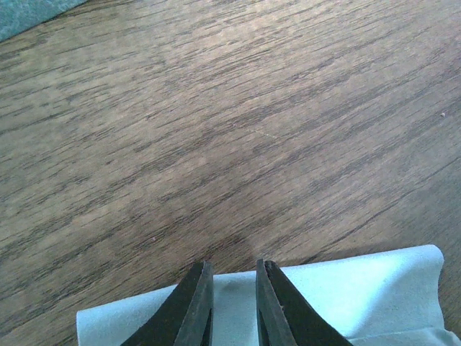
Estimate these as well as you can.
Tell me how much farther the gripper must advance to line up with the green case seen at column 29, row 14. Tell me briefly. Still 0.04 meters.
How far should I advance the hand so its fingertips are level with the light blue cloth seen at column 353, row 288? Tell me briefly. Close to 0.01 meters.
Verify: TCP axis passes within 0.02 meters of the light blue cloth seen at column 353, row 288. No.
